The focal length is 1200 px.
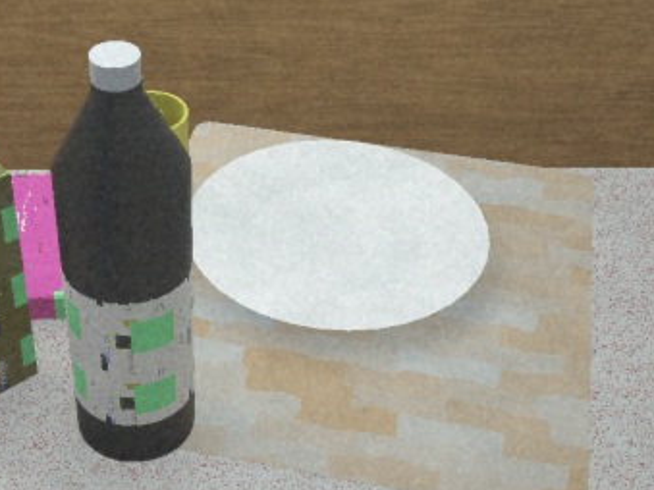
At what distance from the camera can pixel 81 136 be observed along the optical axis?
0.70 metres

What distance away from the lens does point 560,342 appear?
0.98 m

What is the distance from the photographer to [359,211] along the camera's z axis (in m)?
1.09

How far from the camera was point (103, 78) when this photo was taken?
68.4 cm

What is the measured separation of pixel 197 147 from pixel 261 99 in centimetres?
34.7

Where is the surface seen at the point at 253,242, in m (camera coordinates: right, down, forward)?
(-0.065, -0.003, 1.051)

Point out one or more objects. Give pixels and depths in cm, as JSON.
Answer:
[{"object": "bottle", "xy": [126, 265], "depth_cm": 73.5}, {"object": "plate", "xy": [338, 234], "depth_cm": 106.7}]

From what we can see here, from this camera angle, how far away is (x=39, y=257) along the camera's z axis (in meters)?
0.99

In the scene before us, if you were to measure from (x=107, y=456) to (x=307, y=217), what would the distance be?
1.062 feet

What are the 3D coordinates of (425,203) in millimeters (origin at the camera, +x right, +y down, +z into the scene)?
(88, -37, 1100)

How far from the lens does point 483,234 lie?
1060mm

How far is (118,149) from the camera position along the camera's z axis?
700 millimetres

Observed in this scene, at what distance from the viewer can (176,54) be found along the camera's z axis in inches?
56.97
